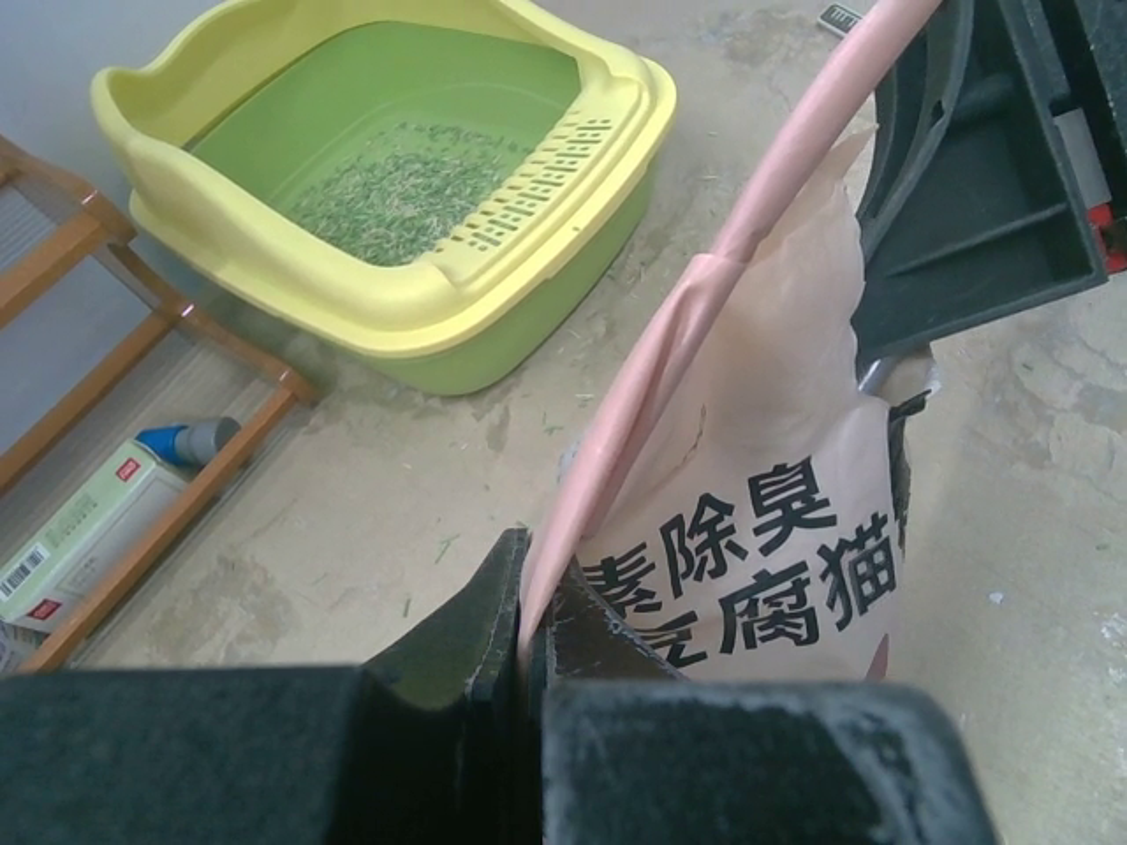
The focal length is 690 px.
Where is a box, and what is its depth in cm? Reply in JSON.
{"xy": [57, 567], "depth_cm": 37.8}
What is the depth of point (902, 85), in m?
0.233
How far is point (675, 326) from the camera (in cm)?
10.3
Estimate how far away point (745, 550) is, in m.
0.167
